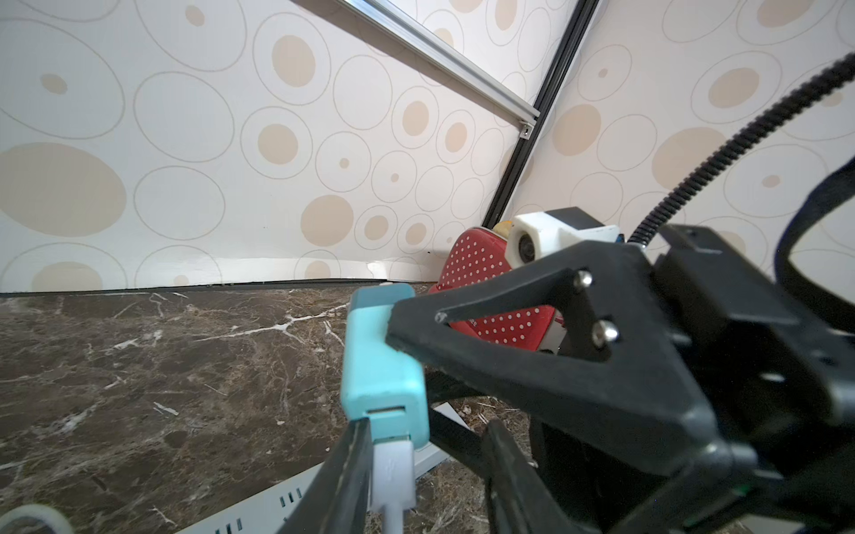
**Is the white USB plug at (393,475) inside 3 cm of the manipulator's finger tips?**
yes

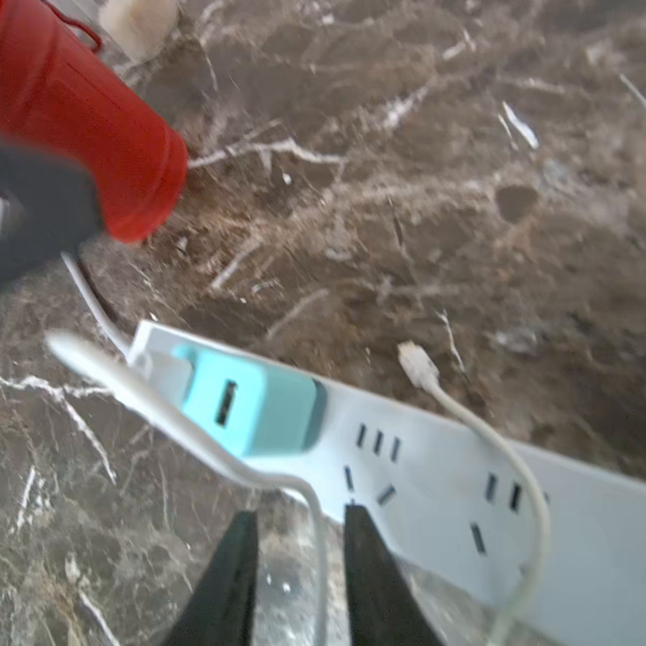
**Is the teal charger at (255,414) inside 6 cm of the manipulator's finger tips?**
yes

